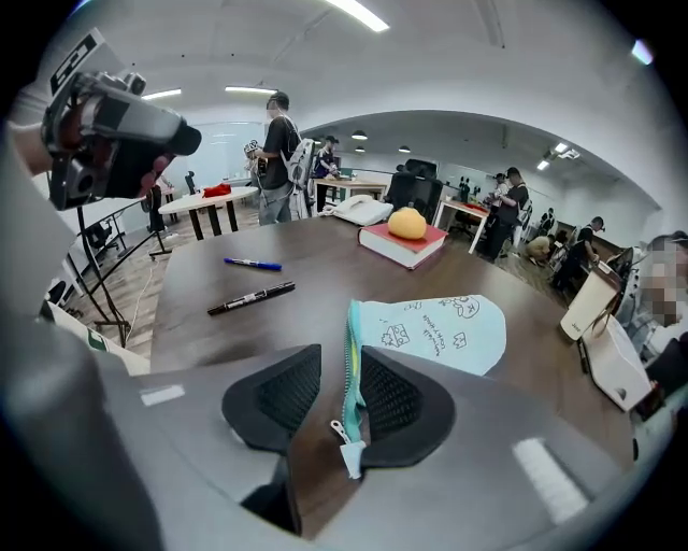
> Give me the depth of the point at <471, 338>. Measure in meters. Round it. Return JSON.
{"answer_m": 0.13}
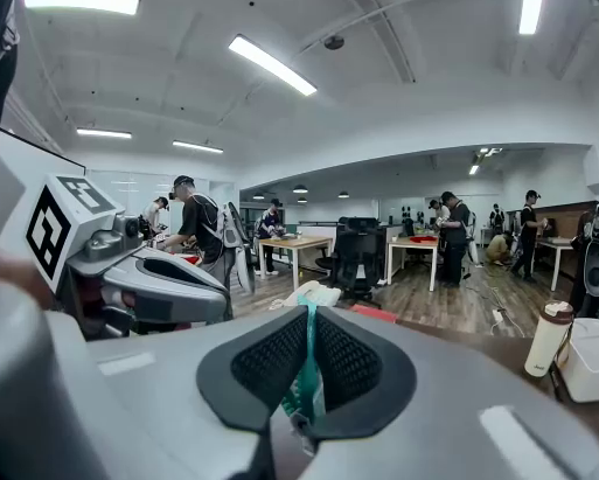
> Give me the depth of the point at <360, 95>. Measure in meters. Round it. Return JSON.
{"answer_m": 2.51}
